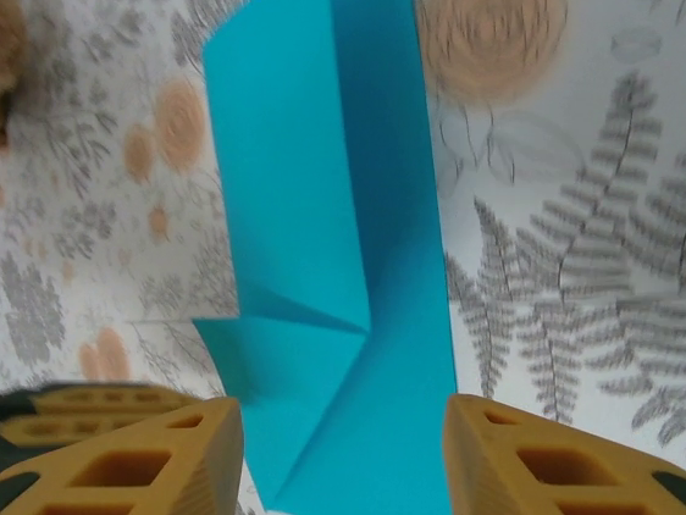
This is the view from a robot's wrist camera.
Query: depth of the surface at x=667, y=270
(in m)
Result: 0.106 meters
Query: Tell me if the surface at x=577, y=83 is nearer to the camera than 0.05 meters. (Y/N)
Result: N
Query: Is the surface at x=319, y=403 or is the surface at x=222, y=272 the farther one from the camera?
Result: The surface at x=222, y=272
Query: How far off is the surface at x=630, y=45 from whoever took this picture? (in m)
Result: 0.103 meters
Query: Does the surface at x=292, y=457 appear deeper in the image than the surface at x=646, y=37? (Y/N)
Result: Y
